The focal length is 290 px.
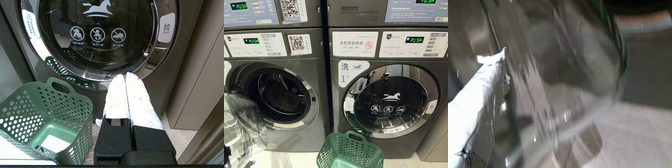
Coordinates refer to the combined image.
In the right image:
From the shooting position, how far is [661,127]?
33.56 inches

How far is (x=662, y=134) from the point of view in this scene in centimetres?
84.1

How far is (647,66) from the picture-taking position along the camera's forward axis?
71.0 cm

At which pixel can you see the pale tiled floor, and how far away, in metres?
[640, 154], 0.820 metres

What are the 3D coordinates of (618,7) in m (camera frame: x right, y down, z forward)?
(0.125, -0.164, 0.622)

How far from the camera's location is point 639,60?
27.38 inches

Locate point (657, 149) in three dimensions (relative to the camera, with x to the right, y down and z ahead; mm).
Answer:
(279, 187, 821)

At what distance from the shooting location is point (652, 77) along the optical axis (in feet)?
2.46

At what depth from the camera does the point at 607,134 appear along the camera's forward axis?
2.825 feet

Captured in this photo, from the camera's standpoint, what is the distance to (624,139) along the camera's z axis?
2.785 feet

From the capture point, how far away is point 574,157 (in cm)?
83.9
